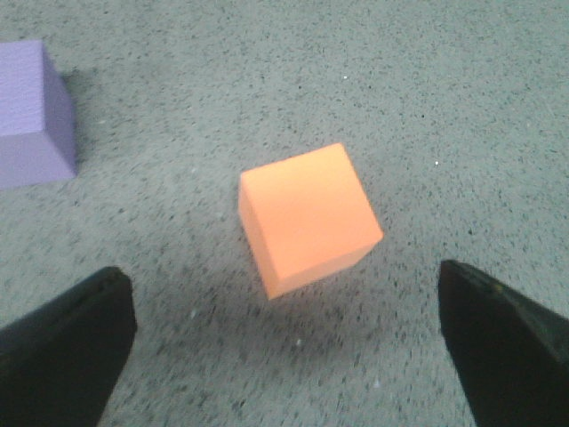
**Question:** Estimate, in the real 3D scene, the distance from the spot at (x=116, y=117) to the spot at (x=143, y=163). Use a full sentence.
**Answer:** The straight-line distance between the spot at (x=116, y=117) and the spot at (x=143, y=163) is 4.1 cm.

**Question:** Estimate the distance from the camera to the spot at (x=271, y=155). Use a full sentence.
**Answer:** Seen from the camera, the spot at (x=271, y=155) lies at a depth of 30.9 cm.

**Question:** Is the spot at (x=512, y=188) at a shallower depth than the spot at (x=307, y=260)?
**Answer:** No

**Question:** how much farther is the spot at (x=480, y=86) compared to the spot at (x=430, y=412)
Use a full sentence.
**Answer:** The spot at (x=480, y=86) sits deeper in the scene than the spot at (x=430, y=412), by 9.8 cm.

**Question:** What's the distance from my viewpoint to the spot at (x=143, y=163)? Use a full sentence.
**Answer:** The spot at (x=143, y=163) appears at a camera distance of 29.4 cm.

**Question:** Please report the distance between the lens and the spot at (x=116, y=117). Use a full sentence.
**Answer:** From the lens, the spot at (x=116, y=117) is about 30.5 cm away.

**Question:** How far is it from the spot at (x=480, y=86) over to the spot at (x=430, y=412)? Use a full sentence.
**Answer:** As the crow flies, the spot at (x=480, y=86) to the spot at (x=430, y=412) is 24.4 cm.

